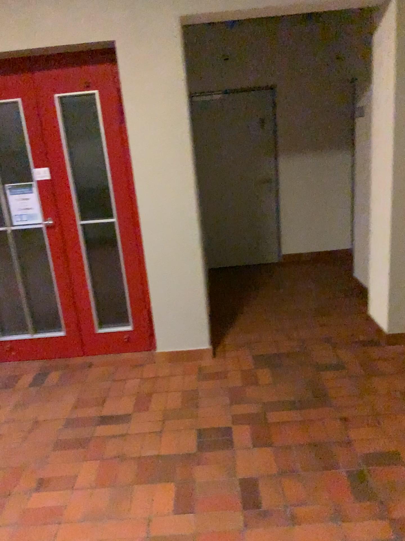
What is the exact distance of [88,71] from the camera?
2.98m

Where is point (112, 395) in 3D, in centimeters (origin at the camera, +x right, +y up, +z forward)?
(-60, -87, 298)

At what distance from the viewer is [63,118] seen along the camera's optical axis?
308cm

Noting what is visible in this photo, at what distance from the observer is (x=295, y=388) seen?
9.36ft

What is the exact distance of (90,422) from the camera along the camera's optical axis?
2.70 m

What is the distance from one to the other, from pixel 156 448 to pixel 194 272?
120cm

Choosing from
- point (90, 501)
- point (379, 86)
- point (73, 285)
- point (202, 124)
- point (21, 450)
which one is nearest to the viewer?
point (90, 501)

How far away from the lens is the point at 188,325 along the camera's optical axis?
10.8ft

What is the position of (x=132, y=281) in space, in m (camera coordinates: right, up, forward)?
(-0.52, -0.12, 3.39)

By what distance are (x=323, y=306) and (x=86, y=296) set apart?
2096 millimetres

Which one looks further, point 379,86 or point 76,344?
point 76,344

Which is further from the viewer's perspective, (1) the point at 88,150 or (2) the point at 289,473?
(1) the point at 88,150

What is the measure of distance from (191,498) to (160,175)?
1917 mm

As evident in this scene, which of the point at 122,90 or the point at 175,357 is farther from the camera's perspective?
the point at 175,357

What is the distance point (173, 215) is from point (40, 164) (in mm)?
1029

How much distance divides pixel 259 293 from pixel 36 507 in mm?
2937

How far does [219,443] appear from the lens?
242 cm

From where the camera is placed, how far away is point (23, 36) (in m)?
2.75

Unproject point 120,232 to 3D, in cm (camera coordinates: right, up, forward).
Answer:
(-60, 23, 329)

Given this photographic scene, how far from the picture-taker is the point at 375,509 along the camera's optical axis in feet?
6.31

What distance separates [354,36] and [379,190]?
1.78 meters

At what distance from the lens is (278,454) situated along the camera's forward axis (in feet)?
7.53

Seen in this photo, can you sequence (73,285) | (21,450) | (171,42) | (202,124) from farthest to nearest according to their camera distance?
(202,124), (73,285), (171,42), (21,450)
